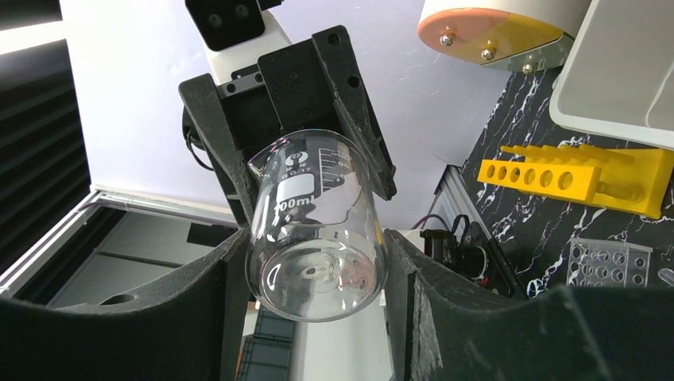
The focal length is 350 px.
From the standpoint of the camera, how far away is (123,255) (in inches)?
131.35

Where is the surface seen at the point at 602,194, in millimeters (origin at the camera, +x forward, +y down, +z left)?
(420, 0, -326)

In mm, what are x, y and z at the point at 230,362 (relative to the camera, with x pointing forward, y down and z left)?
(105, 52, 33)

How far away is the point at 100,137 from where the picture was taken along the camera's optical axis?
87.4cm

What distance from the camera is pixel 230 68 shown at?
0.751 ft

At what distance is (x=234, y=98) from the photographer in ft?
0.733

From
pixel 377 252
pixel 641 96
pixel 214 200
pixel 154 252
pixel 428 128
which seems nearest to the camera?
pixel 377 252

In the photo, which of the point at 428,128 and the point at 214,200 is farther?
the point at 214,200

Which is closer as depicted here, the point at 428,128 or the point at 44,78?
the point at 428,128

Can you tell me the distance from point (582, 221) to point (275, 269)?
0.511 m

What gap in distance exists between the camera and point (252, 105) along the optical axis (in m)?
0.227

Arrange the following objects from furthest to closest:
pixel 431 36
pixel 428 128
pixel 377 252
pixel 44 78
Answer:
1. pixel 44 78
2. pixel 428 128
3. pixel 431 36
4. pixel 377 252

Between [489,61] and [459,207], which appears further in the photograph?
[459,207]

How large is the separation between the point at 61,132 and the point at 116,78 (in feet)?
7.772

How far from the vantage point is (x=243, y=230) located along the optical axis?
5.38 inches

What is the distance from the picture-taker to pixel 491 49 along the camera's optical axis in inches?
21.25

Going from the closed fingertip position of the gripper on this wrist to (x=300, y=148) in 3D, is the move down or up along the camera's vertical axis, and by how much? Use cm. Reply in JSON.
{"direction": "up", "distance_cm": 3.8}

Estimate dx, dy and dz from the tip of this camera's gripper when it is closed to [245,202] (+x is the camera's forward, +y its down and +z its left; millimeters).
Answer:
(27, -14, 39)

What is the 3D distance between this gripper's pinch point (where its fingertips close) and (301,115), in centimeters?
10.3

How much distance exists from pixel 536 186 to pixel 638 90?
14.4cm

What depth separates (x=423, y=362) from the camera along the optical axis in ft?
0.262

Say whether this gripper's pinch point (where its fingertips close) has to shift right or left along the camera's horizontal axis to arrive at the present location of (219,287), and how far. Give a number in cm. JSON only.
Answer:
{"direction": "left", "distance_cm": 2.5}

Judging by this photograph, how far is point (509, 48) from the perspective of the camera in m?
0.530

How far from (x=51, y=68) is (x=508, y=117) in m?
3.010

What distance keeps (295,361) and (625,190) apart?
251.9 cm

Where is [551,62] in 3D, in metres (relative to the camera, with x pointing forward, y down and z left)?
(0.534, -0.207, -0.336)

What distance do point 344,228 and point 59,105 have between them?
10.621 feet
